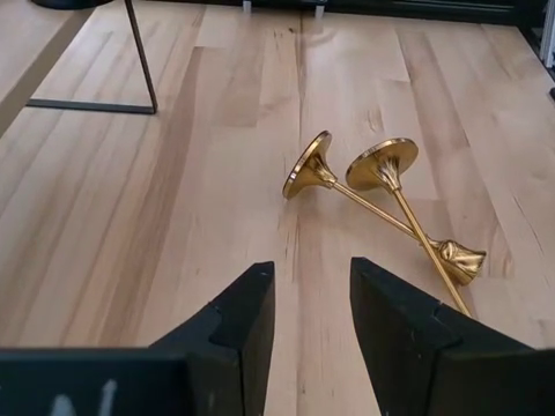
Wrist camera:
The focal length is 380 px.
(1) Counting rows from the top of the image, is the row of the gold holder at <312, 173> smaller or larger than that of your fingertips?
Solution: The row number is smaller for the gold holder at <312, 173>.
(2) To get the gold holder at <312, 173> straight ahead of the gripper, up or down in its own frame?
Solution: You'd move down.
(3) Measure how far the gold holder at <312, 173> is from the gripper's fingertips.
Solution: It's 203 mm.
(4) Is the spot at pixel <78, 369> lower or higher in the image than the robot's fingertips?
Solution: The spot at pixel <78, 369> is lower in the image.
